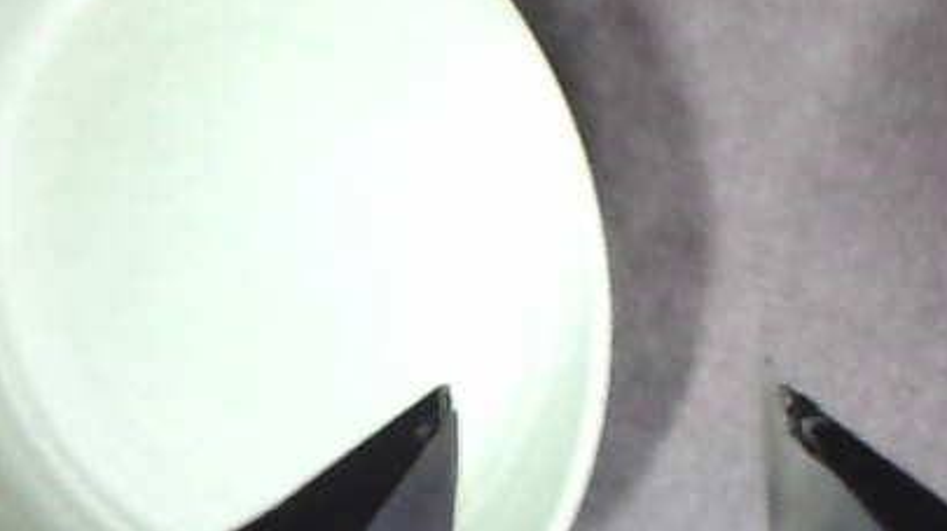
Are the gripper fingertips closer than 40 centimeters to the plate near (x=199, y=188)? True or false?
true
